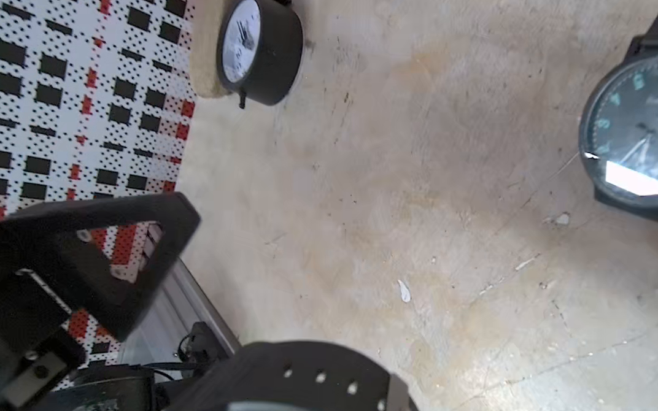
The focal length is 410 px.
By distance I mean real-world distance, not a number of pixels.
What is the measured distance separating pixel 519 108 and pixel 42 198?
569 millimetres

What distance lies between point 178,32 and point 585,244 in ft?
1.82

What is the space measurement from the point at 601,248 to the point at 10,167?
61.2 centimetres

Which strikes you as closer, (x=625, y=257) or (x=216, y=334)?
(x=625, y=257)

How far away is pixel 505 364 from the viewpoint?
21.4 cm

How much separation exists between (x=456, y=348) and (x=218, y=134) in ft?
1.26

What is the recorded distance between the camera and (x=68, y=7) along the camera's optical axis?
53.5 centimetres

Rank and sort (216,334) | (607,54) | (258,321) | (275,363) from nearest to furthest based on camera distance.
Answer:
(275,363)
(607,54)
(258,321)
(216,334)

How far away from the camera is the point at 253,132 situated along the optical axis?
1.526 feet

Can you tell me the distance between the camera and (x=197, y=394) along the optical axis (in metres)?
0.09

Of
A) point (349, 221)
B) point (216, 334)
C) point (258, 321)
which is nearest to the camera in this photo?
point (349, 221)

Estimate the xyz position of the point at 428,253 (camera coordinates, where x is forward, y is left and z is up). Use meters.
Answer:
(0.268, -0.067, -0.030)

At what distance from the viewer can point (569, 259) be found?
19.5 centimetres

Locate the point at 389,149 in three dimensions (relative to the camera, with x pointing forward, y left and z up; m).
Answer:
(0.309, -0.047, 0.038)

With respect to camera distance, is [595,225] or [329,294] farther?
[329,294]

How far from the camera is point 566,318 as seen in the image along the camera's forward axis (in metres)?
0.19

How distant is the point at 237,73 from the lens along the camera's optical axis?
421 mm

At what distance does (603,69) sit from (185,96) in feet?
1.78

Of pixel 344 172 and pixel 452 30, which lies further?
pixel 344 172

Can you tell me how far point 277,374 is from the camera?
0.08m

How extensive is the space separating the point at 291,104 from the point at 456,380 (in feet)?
0.92

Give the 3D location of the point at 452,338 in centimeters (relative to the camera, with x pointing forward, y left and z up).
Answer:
(24.4, -7.8, -7.8)

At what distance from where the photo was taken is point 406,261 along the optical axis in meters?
0.28
